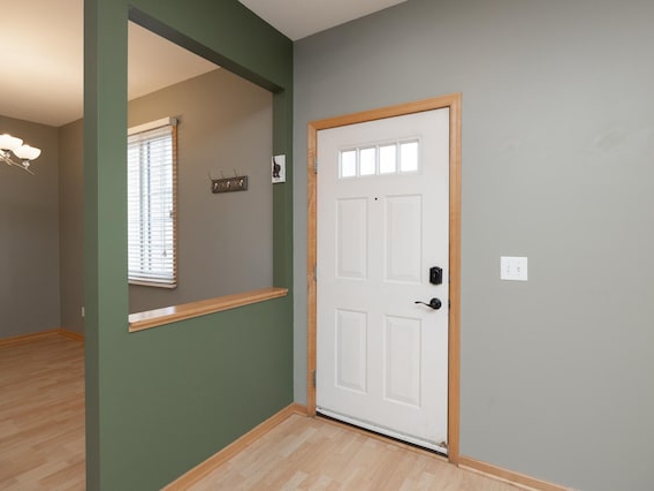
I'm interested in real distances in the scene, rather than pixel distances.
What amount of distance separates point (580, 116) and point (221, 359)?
236 centimetres

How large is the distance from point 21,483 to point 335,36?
3317mm

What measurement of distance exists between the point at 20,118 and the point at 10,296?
2.30 meters

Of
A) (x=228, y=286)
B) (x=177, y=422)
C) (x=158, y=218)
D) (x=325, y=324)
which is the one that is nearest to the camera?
(x=177, y=422)

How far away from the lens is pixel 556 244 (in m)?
1.80

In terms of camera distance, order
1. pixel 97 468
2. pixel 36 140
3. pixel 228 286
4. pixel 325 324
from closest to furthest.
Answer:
pixel 97 468 → pixel 325 324 → pixel 228 286 → pixel 36 140

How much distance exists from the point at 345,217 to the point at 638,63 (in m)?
1.70

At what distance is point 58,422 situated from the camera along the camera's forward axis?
2.63 m

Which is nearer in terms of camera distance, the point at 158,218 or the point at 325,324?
the point at 325,324

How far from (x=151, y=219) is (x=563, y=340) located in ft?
12.6

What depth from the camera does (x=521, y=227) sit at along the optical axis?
189 cm

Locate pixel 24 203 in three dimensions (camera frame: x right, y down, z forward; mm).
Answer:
(-3978, -554, 4734)

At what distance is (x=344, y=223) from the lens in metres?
2.48

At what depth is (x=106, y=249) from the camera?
1.59 m

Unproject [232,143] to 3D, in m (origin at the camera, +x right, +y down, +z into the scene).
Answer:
(-0.84, -0.90, 3.14)

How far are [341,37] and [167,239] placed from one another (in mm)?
2550

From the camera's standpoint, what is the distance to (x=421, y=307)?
2192 millimetres

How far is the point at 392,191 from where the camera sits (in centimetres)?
227

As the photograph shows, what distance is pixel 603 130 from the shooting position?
1.69 metres

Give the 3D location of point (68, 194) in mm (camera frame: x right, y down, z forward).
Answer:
(-3510, -697, 4873)

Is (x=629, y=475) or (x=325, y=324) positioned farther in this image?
(x=325, y=324)

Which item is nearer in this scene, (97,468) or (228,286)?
(97,468)

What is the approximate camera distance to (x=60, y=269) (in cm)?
503
